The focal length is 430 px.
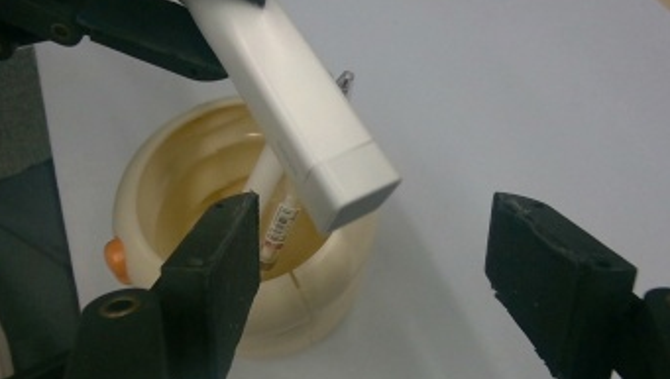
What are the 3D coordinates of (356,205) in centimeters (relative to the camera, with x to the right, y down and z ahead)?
(0.5, 0.4, 10.1)

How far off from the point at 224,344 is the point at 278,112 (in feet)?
0.182

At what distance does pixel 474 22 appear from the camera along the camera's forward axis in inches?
13.70

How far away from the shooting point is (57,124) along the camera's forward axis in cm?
28.9

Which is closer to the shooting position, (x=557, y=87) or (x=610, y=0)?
(x=557, y=87)

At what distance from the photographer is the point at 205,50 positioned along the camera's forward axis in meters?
0.128

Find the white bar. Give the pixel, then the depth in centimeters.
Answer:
[287,97], 10.5 centimeters

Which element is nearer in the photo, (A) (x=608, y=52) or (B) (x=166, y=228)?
(B) (x=166, y=228)

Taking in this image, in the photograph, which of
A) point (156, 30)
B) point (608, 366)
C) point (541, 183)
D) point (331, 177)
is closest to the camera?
point (608, 366)

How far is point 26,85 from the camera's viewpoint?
1.101m

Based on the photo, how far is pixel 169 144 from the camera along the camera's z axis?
0.179 metres

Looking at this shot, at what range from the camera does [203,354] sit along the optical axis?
69 millimetres

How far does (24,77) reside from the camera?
111.5 centimetres

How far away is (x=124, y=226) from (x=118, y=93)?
0.186 m

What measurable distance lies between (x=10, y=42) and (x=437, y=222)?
0.220m

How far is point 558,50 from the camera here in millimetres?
336

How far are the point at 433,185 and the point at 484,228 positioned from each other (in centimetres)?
4.1

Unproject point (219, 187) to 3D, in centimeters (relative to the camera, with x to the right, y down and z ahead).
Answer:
(-6.2, -0.1, 23.0)

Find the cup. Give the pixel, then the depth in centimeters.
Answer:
(321, 295), 15.1 centimeters
